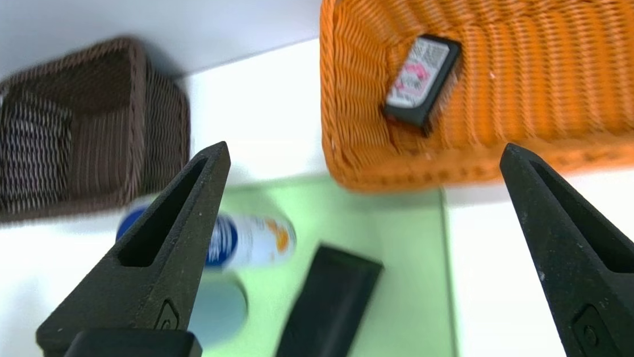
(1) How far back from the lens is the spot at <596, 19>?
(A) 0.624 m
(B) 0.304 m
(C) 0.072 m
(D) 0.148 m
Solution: (B) 0.304 m
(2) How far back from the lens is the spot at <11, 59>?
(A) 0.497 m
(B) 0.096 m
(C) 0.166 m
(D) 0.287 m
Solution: (A) 0.497 m
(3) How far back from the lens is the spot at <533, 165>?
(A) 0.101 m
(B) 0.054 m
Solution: (A) 0.101 m
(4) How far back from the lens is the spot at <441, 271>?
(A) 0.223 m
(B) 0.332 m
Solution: (B) 0.332 m
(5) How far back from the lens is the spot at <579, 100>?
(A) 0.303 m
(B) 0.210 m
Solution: (A) 0.303 m
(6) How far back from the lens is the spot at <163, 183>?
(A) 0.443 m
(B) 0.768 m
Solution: (A) 0.443 m
